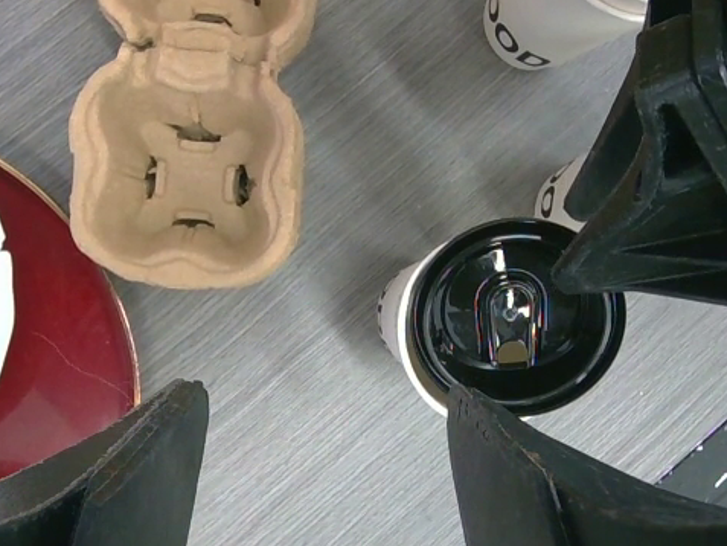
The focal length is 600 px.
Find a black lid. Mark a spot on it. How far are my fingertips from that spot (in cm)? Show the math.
Where the fingertips would meet: pixel (324, 394), depth ≈ 14.9 cm
Black lid: pixel (497, 331), depth ≈ 27.2 cm
Ahead = object depth - fingertip depth = 27.2 - 14.9 = 12.3 cm
Right of the fingertips ≈ 7.6 cm
Down from the fingertips ≈ -1.3 cm
Distance = √(ahead² + right² + down²) = √(12.3² + 7.6² + (-1.3)²) = 14.5 cm
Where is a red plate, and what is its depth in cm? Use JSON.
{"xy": [67, 385], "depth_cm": 34.2}
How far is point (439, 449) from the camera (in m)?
0.384
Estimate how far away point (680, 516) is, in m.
0.067
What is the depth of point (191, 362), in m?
0.357
